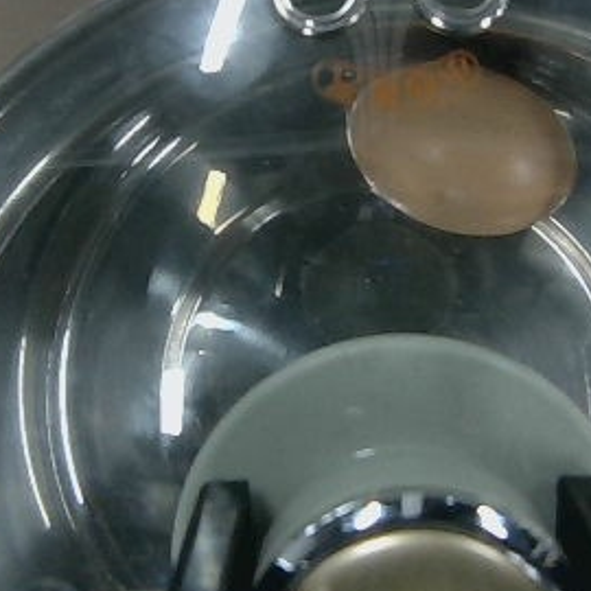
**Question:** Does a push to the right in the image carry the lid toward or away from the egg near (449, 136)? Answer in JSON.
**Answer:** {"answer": "toward"}

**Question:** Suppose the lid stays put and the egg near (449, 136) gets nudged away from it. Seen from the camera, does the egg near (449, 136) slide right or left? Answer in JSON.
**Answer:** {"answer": "right"}

